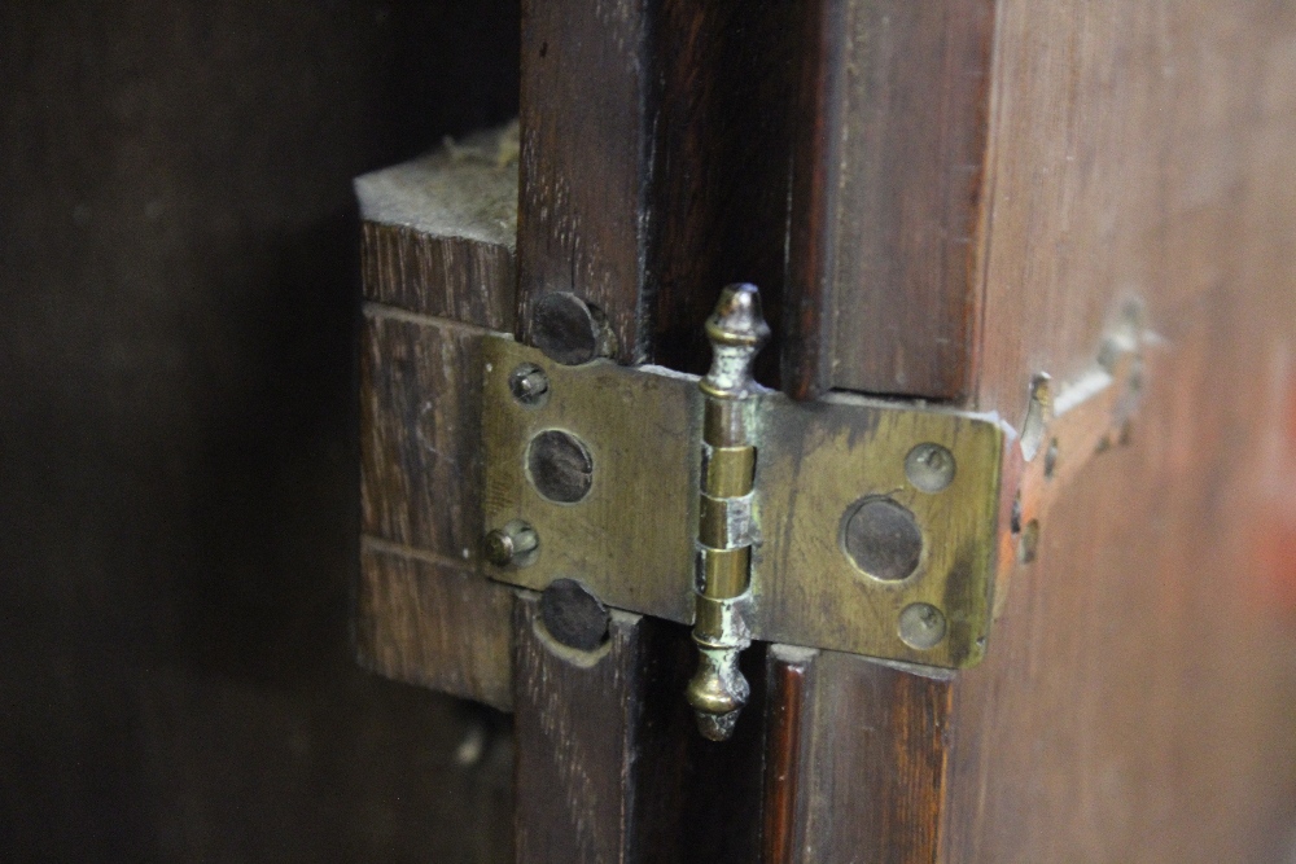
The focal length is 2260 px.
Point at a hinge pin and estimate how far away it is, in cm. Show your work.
Location: (727, 511)
Endpoints: (716, 740), (735, 285)
Apparent size = √((735 − 716)² + (740 − 285)²) = 455 px
Physical size ≈ 6.4 cm
Depth = focal length × physical size ÷ apparent size = 2260 × 6.4 ÷ 455 = 31.8 cm
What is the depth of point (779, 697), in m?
0.326
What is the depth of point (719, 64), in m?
0.327
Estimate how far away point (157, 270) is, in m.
0.380
